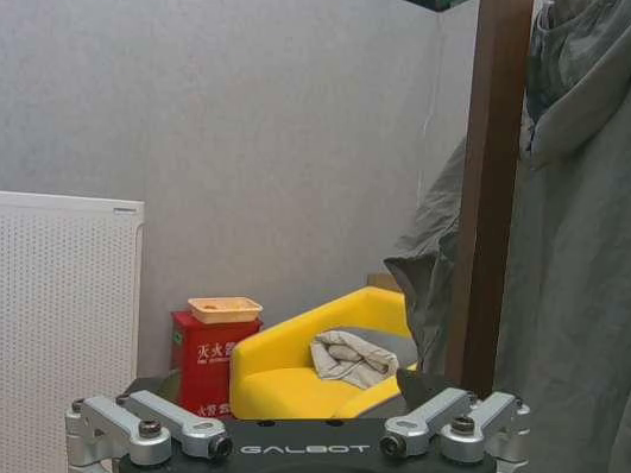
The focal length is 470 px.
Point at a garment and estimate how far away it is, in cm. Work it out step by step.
Location: (344, 357)
Edge pixels: (348, 382), (359, 337)
Span in the image = sqrt((359 - 348)^2 + (382 - 337)^2) = 46 px
Actual span: about 14.7 cm
Distance from the camera = focal length * actual span / span in the image = 470 * 14.7 / 46 = 150.2 cm
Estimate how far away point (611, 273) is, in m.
0.305
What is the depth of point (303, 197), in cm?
197.8
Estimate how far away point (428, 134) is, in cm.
222.9
